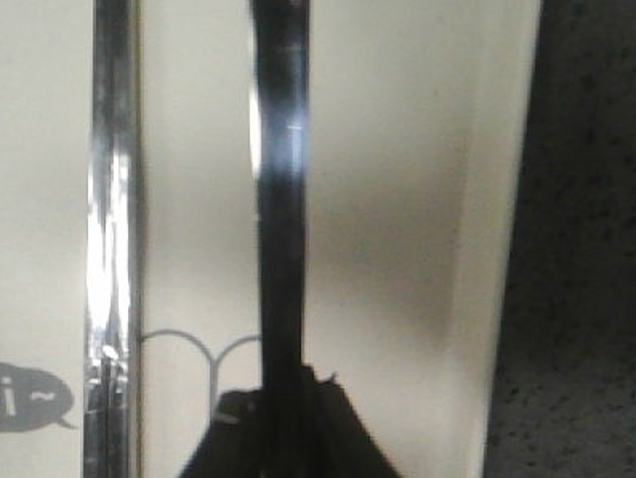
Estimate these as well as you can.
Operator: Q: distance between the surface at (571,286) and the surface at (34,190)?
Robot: The direct distance between the surface at (571,286) and the surface at (34,190) works out to 12.5 cm.
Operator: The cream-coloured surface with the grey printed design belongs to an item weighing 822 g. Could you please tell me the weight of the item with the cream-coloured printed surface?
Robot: 822 g
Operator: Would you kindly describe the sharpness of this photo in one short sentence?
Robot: The photo is rather blurry and lacks fine detail.
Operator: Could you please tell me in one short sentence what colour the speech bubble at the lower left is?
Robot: The speech bubble is grey.
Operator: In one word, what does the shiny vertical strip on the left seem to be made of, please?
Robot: Metal
